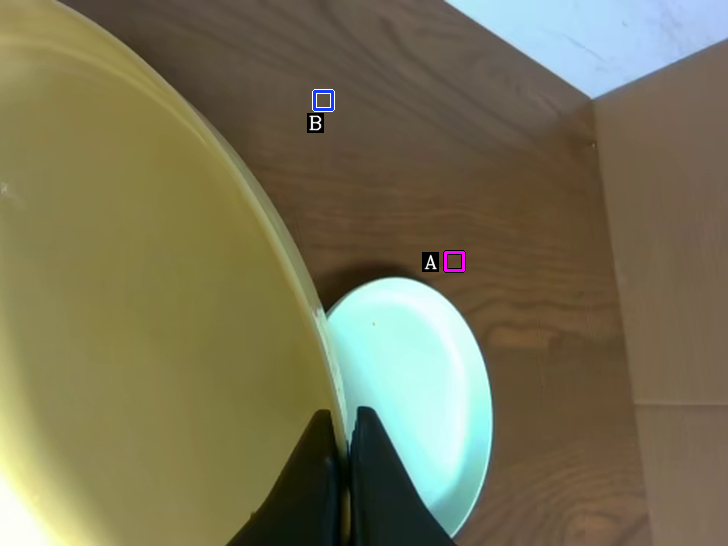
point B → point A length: 178 millimetres.
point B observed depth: 378 millimetres.
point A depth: 444 millimetres.
